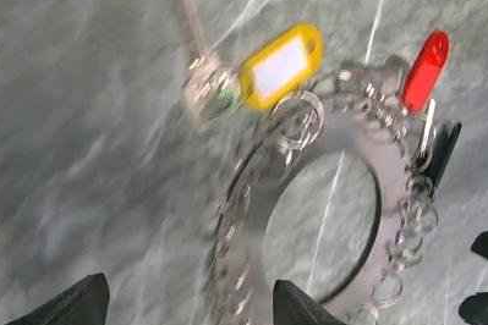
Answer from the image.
A list of the two items meant to run from left to right was accidentally written right to left. Which item heads that mistaken list, the yellow-tagged key at pixel (273, 72) or the red tag at pixel (431, 61)?
Answer: The red tag
A person stands opposite the camera, facing it. Is 'reach right from the thin silvery key at pixel (213, 92)' the right advice for getting the red tag at pixel (431, 61)?
Answer: No
